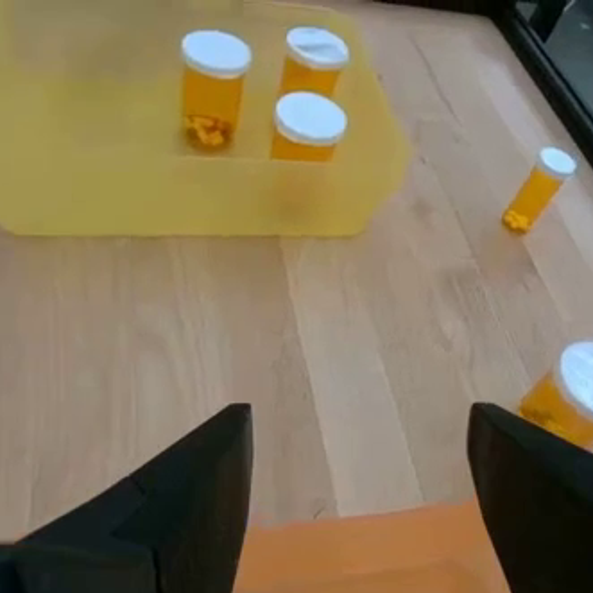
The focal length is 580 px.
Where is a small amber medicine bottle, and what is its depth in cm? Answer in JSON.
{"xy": [314, 45], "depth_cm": 40.3}
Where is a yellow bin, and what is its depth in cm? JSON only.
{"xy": [83, 163], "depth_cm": 30.1}
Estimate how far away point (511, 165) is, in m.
0.49
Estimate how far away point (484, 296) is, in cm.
39.1
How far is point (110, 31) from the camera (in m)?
0.41
